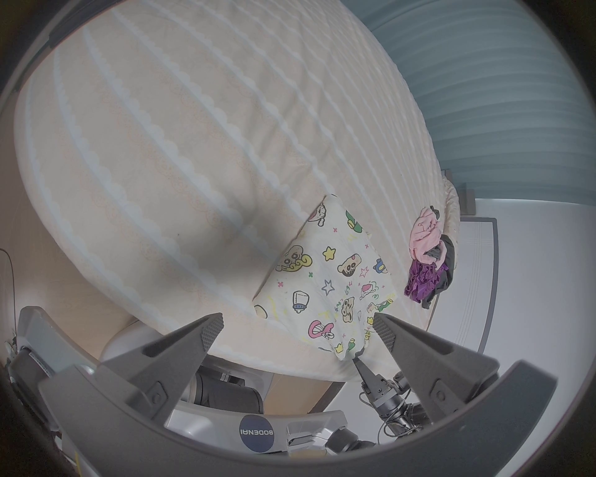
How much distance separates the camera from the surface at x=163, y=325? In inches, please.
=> 6 in
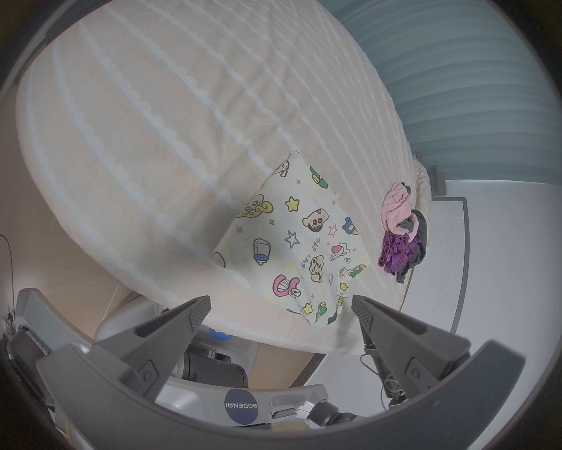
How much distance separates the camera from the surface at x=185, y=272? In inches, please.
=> 7 in
